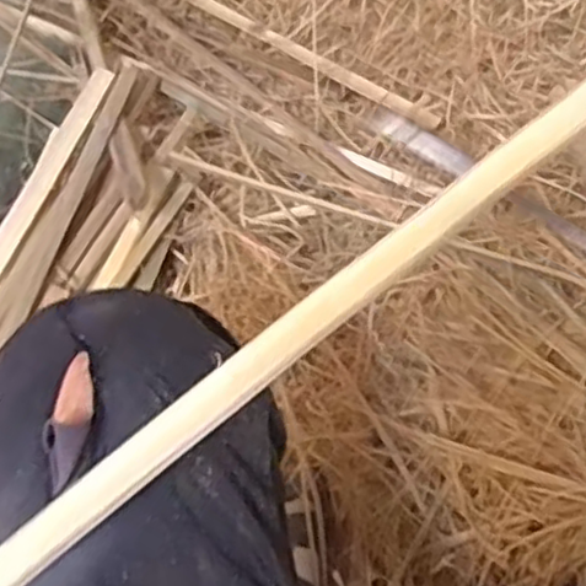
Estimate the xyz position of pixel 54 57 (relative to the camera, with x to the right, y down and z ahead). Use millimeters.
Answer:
(-291, -291, 1009)

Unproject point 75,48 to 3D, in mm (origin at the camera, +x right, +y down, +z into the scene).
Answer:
(-276, -312, 1044)

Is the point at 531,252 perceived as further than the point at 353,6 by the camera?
No

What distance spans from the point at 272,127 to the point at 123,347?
546 mm

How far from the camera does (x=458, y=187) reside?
0.41 m

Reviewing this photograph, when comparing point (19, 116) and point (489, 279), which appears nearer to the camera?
point (489, 279)

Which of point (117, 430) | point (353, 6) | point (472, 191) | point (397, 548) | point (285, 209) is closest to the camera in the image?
point (472, 191)

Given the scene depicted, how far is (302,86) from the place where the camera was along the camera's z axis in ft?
3.34

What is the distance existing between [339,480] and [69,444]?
39.4 cm

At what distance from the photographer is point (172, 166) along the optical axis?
36.21 inches

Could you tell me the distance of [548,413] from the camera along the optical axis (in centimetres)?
76.6

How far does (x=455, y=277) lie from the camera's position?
2.675 feet

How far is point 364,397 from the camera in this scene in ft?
2.60

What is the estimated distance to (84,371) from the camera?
0.46 m

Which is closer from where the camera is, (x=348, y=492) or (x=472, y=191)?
(x=472, y=191)

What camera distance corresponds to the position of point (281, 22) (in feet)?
3.50

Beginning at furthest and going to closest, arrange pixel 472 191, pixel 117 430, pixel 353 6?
pixel 353 6 > pixel 117 430 > pixel 472 191

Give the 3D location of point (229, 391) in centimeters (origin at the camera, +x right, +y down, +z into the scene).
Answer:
(-3.1, 4.8, 41.8)

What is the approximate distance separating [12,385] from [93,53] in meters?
0.68

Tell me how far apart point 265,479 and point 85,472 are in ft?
0.35

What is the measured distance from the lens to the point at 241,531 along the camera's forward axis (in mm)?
472

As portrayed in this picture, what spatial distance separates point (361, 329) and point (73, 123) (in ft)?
1.34

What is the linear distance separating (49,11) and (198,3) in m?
0.26
